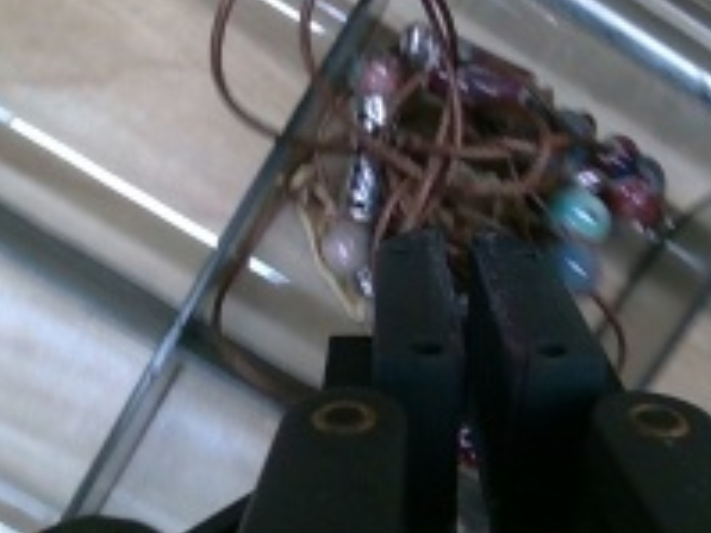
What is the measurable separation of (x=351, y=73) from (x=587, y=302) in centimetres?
5.4

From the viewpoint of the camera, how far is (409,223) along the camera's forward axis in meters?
0.105

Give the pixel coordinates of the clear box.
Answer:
[709, 55]

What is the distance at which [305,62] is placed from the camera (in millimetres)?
124

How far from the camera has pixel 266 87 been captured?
12.5 cm

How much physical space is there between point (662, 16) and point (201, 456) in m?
0.106

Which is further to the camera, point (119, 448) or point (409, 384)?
point (119, 448)

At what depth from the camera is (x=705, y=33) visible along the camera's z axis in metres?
0.120

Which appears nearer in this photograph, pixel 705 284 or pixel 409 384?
pixel 409 384

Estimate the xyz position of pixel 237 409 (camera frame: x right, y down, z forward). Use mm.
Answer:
(-20, 25, 135)

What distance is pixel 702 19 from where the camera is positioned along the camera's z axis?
4.75 inches

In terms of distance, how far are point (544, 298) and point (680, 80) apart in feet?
0.189

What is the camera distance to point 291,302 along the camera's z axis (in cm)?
13.1

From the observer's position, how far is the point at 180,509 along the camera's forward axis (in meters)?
0.138

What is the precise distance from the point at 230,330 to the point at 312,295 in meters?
0.015

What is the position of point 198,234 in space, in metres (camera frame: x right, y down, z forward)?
(-0.026, -0.005, 0.130)

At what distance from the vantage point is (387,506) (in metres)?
0.060
